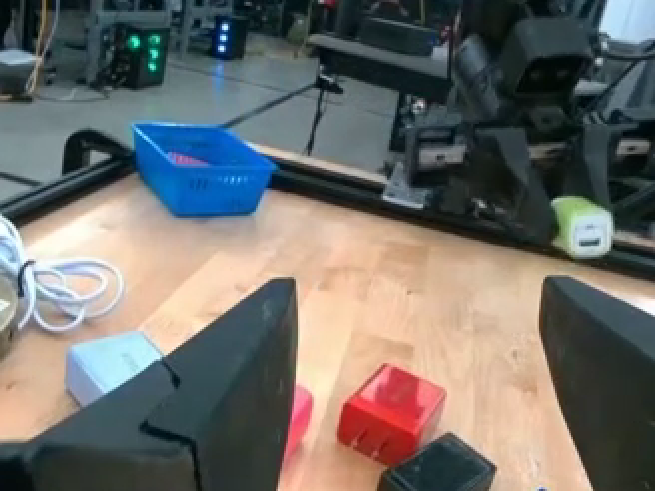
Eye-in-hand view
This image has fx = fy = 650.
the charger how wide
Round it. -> 3 cm
